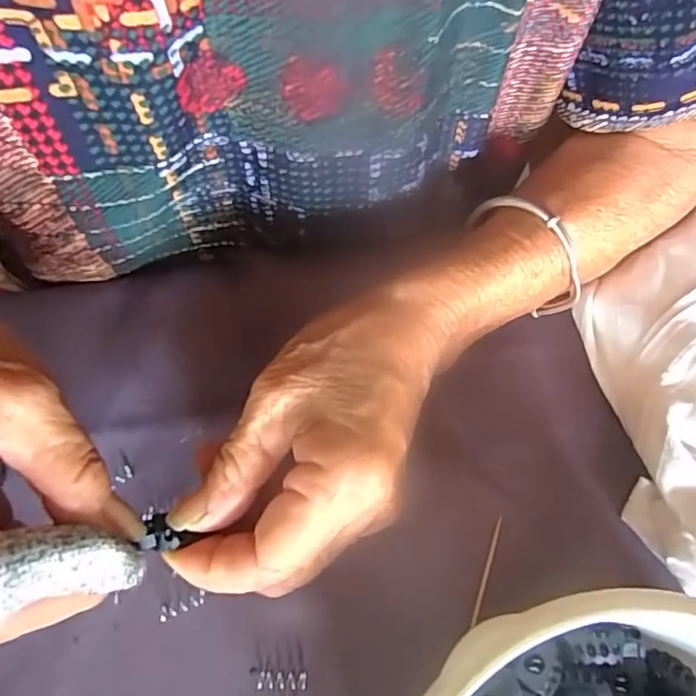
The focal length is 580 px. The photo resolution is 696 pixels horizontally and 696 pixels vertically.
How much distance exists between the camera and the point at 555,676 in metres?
0.192

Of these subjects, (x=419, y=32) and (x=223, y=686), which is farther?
(x=223, y=686)

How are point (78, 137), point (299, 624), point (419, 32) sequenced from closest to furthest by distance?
1. point (419, 32)
2. point (78, 137)
3. point (299, 624)

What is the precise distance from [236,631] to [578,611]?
0.136 m

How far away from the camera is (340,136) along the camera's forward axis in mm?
228

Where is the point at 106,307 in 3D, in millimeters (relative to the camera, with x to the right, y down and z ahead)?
(-114, -20, 291)

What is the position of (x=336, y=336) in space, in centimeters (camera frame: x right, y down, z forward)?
(-0.3, -0.4, 20.6)

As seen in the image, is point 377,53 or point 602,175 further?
point 602,175

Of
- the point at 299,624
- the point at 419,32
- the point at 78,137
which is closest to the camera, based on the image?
the point at 419,32

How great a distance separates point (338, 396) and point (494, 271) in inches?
3.26

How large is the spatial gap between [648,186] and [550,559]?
0.165m

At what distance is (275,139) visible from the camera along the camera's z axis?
0.232 m

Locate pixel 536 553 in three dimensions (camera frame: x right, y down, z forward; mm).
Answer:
(79, 85, 238)

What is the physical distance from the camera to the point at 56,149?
0.215 m

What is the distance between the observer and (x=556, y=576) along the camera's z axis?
0.234 m

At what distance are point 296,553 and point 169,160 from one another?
153 mm

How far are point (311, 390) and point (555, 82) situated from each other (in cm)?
17.1

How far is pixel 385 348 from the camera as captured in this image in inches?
8.15

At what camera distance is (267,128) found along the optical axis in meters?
0.228

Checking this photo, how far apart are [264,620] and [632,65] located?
265mm

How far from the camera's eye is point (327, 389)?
7.79 inches

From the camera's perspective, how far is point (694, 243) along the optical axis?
0.837ft
